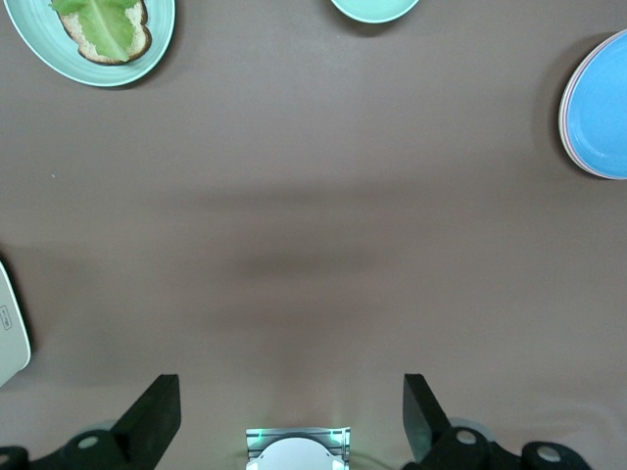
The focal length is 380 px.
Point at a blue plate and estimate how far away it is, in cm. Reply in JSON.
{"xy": [600, 103], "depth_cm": 51.9}
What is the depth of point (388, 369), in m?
0.67
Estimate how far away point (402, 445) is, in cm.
72.6
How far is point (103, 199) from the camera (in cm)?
55.6
